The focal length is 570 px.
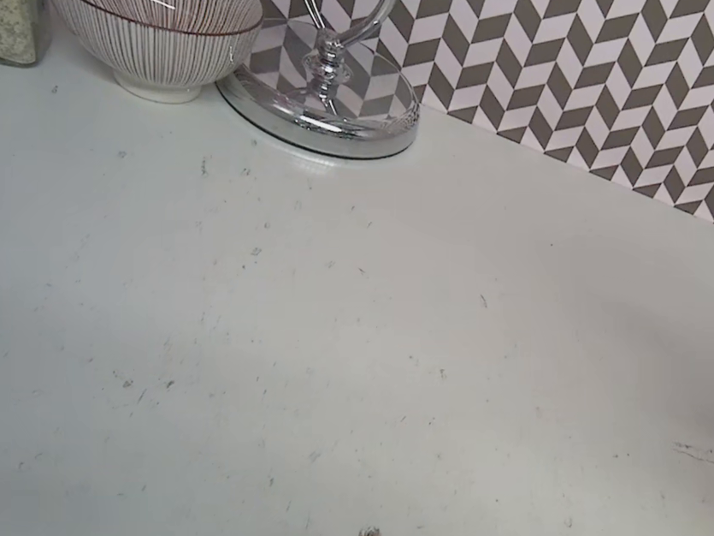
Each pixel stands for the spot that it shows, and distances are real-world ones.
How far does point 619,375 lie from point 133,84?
1.110ft

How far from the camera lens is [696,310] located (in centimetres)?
40.1

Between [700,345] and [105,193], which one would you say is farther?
[700,345]

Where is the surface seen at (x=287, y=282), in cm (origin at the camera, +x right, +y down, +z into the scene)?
(-3.1, 0.9, 31.8)

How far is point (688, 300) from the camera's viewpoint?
40.8cm

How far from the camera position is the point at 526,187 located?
46.6 cm

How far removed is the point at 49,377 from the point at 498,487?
0.622 feet

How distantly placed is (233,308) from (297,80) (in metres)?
0.192

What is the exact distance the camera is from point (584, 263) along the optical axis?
1.334ft

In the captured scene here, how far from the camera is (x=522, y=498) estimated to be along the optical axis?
25.2 centimetres

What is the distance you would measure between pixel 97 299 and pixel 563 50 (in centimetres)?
39.8

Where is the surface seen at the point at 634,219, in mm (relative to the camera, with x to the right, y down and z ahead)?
(251, -41, 479)

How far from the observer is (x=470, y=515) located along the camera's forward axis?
0.793 ft

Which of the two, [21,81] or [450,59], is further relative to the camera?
[450,59]

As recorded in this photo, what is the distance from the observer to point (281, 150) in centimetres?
40.3

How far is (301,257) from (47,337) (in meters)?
0.122

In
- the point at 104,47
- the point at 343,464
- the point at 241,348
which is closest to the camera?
the point at 343,464

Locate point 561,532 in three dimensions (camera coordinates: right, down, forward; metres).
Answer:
(0.095, 0.114, 0.244)

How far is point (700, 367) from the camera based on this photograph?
0.354 meters

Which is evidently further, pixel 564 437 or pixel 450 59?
pixel 450 59

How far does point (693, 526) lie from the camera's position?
0.260m

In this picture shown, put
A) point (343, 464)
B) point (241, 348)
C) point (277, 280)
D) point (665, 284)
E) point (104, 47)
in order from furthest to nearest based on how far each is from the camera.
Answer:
point (665, 284) → point (104, 47) → point (277, 280) → point (241, 348) → point (343, 464)

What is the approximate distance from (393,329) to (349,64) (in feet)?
0.774
